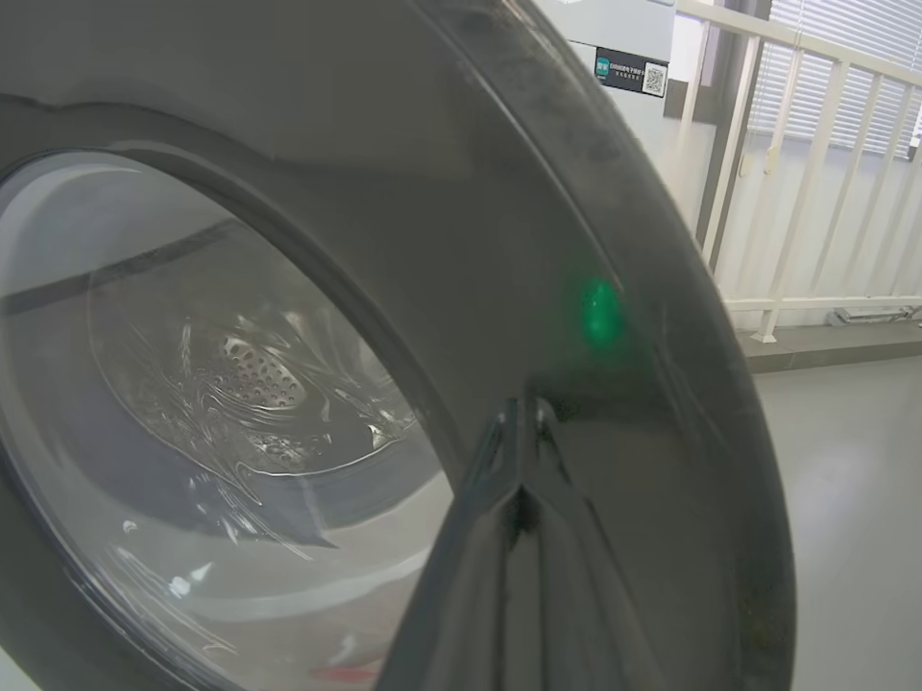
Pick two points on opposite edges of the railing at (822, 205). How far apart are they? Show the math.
Real span ≈ 89.5 cm
Endpoints: (787, 309), (874, 57)
Apparent span = √((874 - 787)² + (309 - 57)²) = 267 px
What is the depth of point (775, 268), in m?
1.754
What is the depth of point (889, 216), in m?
1.825
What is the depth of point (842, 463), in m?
1.161
